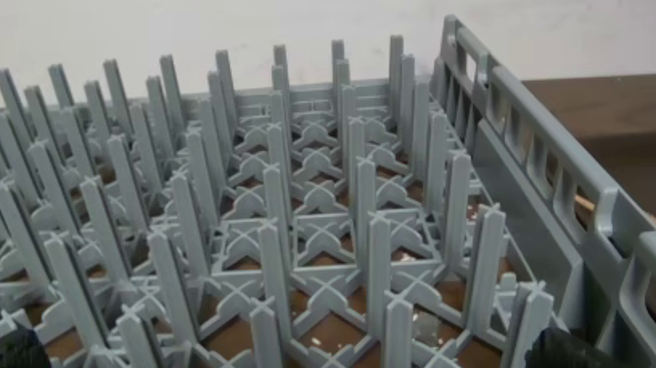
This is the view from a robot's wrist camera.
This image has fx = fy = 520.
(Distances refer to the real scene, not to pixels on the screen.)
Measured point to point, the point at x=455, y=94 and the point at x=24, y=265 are 14.4 inches apart.
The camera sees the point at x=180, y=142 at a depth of 19.7 inches.
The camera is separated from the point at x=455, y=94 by 18.3 inches.
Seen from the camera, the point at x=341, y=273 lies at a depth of 13.3 inches.
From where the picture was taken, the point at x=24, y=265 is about 13.2 inches away.
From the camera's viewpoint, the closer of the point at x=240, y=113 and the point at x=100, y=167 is the point at x=100, y=167.
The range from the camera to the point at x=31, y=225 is 12.8 inches.
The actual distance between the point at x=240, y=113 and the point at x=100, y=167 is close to 6.0 inches.
